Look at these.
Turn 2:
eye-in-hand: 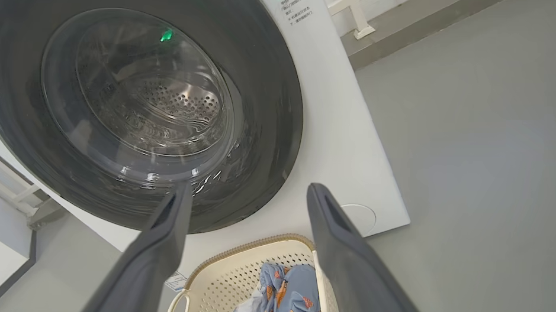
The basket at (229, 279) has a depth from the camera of 0.600 m.
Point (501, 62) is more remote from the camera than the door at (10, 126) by 0.399 m.
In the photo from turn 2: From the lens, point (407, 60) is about 1.008 m away.
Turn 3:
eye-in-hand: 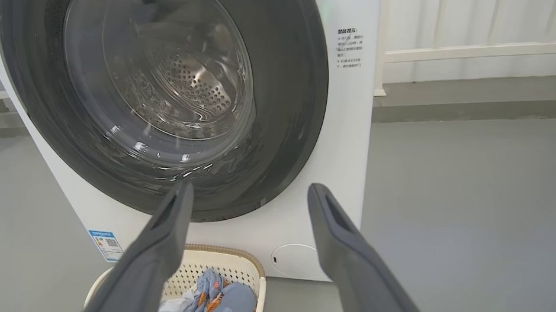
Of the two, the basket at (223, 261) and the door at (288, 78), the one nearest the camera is the door.
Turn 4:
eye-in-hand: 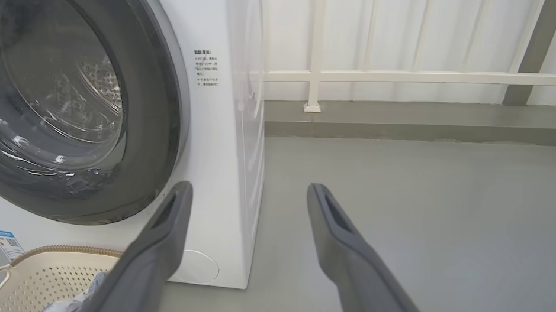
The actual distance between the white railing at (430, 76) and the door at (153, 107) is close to 1.100 m.
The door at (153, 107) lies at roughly 0.354 m from the camera.
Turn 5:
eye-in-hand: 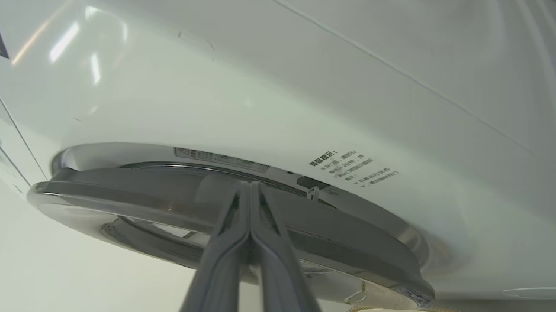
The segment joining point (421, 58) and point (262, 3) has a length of 0.107 m.
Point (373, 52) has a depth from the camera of 0.168 m.
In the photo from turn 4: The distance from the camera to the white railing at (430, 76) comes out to 1.148 m.
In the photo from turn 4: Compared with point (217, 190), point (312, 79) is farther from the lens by 0.684 m.
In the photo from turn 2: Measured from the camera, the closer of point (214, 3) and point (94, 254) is point (214, 3).
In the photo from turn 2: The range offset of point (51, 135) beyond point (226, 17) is 0.114 m.
